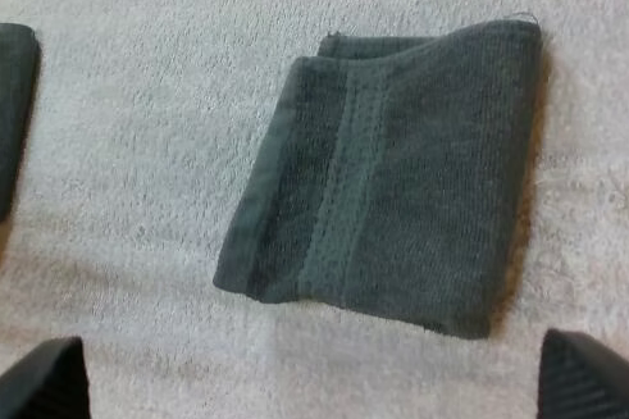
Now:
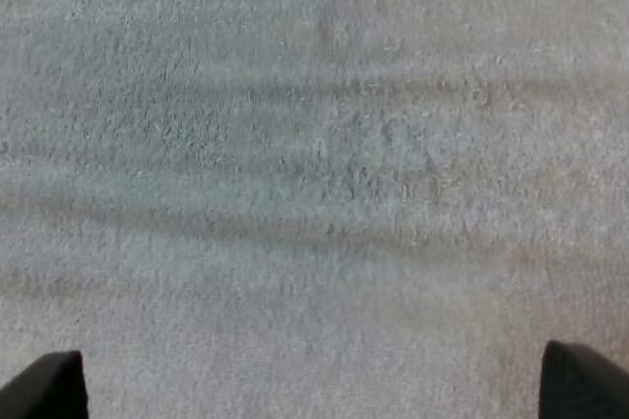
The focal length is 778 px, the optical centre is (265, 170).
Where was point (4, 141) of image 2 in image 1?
[140, 225]
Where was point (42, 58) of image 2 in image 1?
[179, 148]
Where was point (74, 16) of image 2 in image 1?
[210, 109]
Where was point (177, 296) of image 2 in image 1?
[303, 385]
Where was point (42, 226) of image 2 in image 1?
[174, 308]
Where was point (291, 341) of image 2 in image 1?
out of view
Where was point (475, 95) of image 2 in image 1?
[613, 197]
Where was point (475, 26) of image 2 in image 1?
[612, 127]
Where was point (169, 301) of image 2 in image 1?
[295, 390]
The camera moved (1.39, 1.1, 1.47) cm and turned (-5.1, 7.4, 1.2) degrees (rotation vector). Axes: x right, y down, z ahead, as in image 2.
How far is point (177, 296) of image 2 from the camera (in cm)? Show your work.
Match in image 1: (303, 385)
Lens distortion: small
With the camera's turn undone = (303, 385) rotated by (5.1, -7.4, -1.2) degrees = (206, 312)
Shift in x = 206 - 177 = 29 px
Pixels from centre = 206 - 265 = -59 px
Depth = (focal length * move right - pixels from centre * move ahead) / shift = (778 * 1.39 - (-59) * 1.47) / 29 = (1081.42 - (-86.73)) / 29 = 1168.15 / 29 = 40.3 cm
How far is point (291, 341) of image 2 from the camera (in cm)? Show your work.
Match in image 1: out of view, so can't triangulate
Estimated depth: about 37.2 cm
